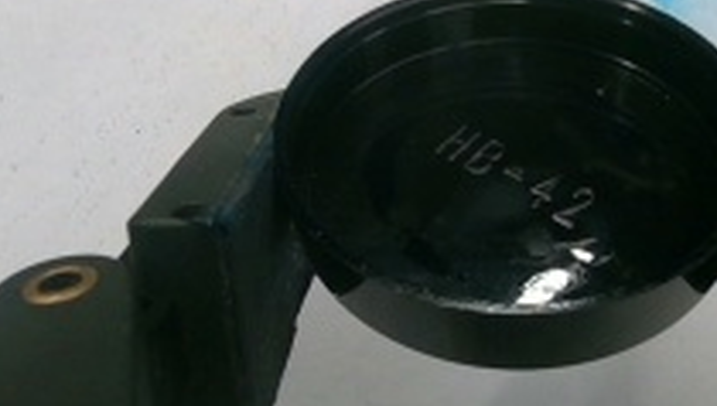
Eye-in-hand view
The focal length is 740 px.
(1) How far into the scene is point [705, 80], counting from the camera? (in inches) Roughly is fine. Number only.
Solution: 4
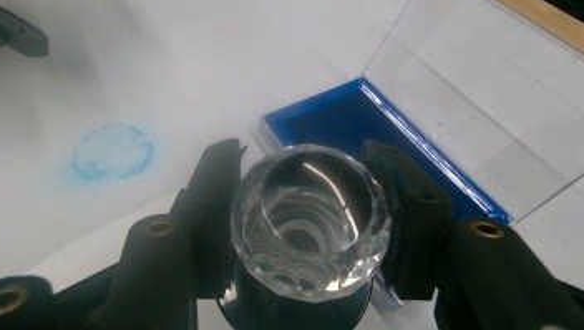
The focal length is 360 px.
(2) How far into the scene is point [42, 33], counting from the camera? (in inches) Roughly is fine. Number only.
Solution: 7
